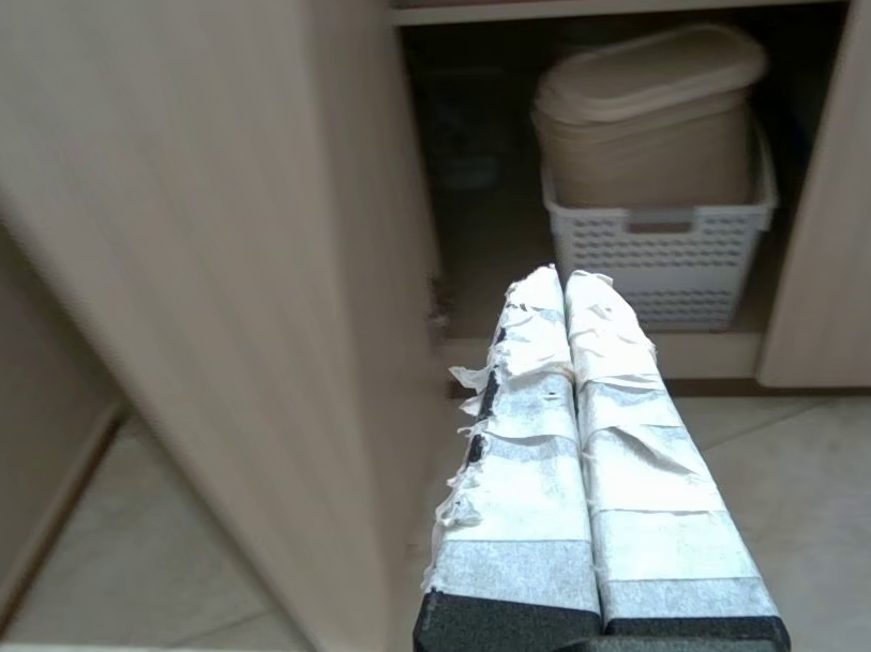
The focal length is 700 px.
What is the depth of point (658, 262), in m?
0.84
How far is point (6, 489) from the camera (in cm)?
78.2
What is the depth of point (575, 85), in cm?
75.2
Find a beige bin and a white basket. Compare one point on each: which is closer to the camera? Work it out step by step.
Beige bin: at (639, 114), depth ≈ 72.6 cm
White basket: at (672, 253), depth ≈ 82.8 cm
Compare the depths: 72.6 < 82.8
Closer: beige bin
